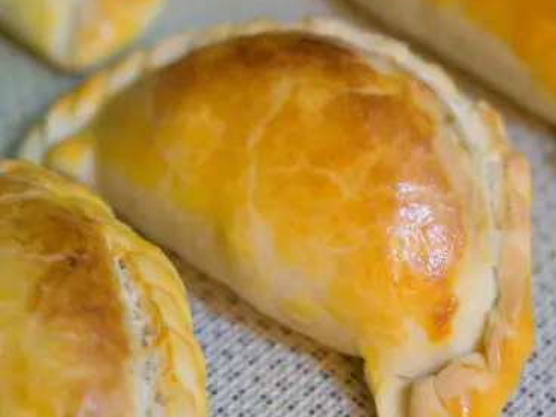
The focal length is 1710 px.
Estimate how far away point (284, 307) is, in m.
0.375
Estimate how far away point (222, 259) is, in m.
0.379
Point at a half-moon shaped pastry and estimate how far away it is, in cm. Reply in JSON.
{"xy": [327, 206], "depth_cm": 36.9}
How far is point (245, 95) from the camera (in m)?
0.381
